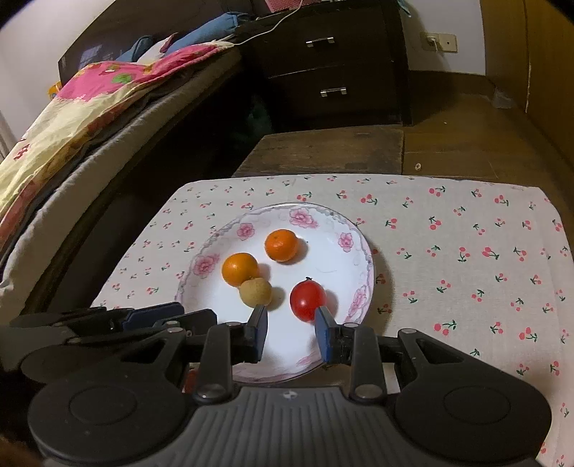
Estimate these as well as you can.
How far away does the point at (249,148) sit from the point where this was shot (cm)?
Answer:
Roughly 88.1cm from the viewpoint.
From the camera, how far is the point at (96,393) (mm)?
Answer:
45mm or so.
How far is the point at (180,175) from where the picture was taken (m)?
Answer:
Its depth is about 0.583m.
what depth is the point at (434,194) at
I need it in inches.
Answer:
Approximately 10.6in.
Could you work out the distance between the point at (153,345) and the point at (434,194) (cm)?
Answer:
The distance is about 30.0cm.
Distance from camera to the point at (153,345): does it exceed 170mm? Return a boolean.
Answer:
False
